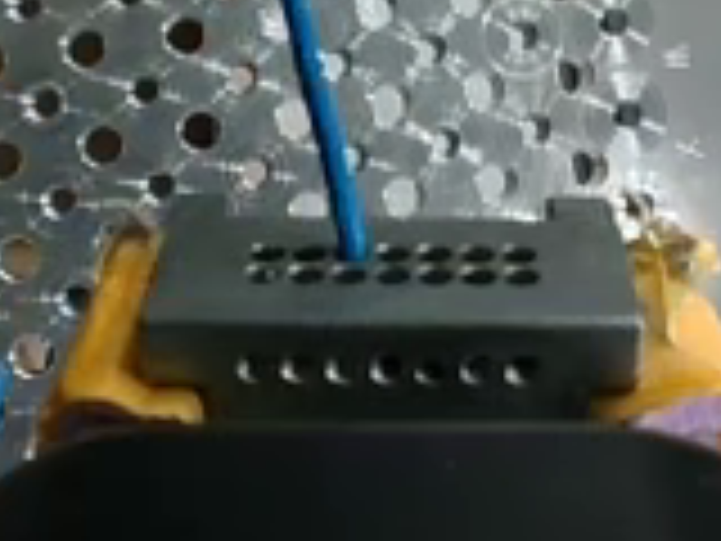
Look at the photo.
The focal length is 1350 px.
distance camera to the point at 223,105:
27.7 centimeters
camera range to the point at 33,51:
27.1 centimeters
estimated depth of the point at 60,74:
27.2 centimeters
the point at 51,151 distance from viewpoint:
27.3 centimeters
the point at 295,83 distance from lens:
27.9 centimeters
